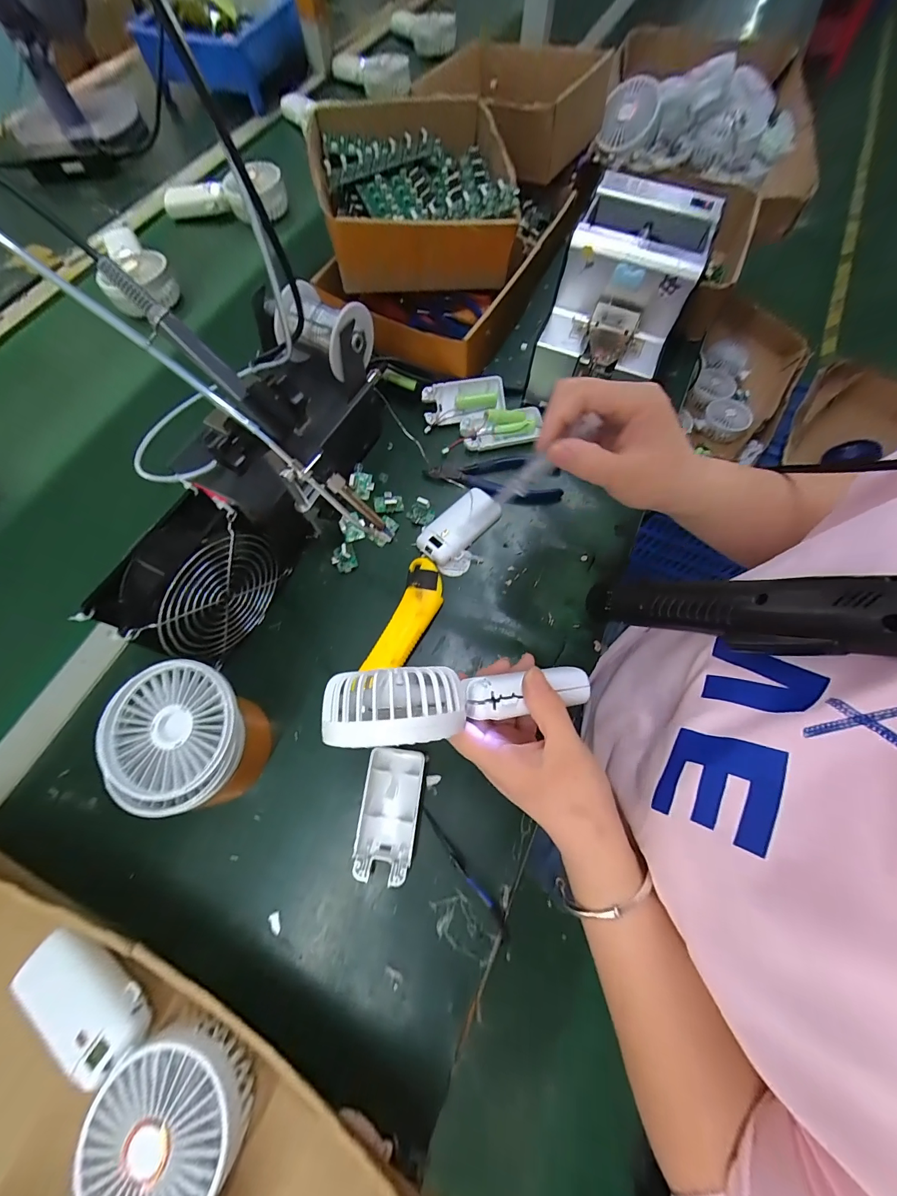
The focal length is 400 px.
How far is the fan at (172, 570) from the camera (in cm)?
33.2
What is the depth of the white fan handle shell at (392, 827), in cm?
32.2
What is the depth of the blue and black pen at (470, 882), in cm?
31.0
